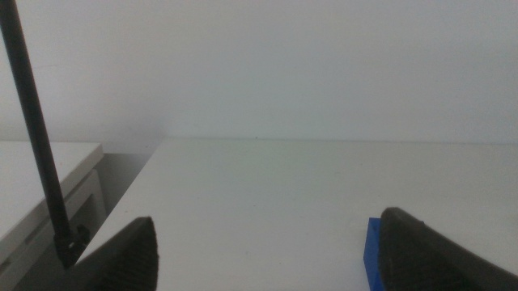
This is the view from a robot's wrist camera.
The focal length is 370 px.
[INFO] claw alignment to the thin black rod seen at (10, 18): Left by 25.3 cm; up by 6.0 cm.
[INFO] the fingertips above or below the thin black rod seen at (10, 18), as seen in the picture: Below.
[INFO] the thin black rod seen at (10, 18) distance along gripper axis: 28.8 cm.
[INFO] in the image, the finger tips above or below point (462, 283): Above.
